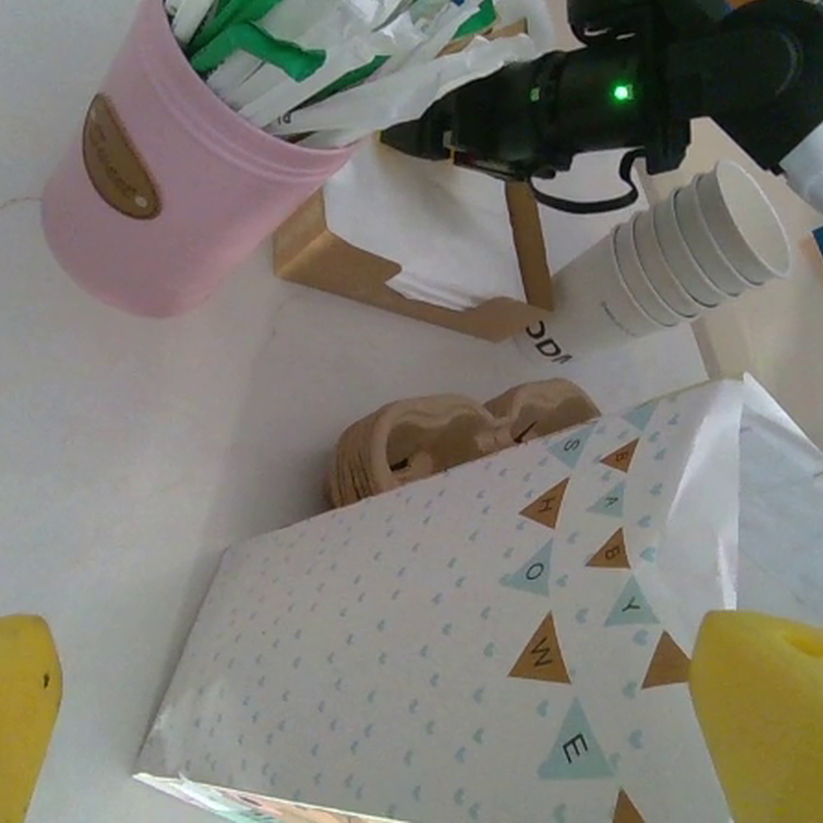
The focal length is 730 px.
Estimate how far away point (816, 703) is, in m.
0.069
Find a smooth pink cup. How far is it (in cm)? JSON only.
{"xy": [170, 187], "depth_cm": 30.3}
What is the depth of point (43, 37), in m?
0.414
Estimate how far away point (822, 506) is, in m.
0.221
